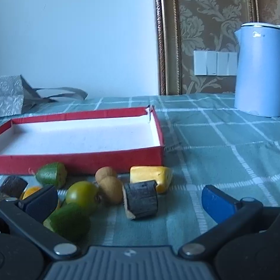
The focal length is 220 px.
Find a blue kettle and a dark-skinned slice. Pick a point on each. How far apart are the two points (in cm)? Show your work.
Blue kettle: pixel (265, 69), depth ≈ 43.9 cm
Dark-skinned slice: pixel (141, 203), depth ≈ 19.5 cm
Difference across the image ≈ 38.6 cm
Depth difference = 43.9 − 19.5 = 24.4 cm
Straight-line distance = √(difference across the image² + depth difference²) = √(38.6² + 24.4²) = 45.7 cm
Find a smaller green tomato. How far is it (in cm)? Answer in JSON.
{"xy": [82, 197], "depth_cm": 20.4}
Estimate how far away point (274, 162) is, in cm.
27.3
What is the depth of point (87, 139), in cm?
39.5
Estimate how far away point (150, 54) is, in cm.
78.7
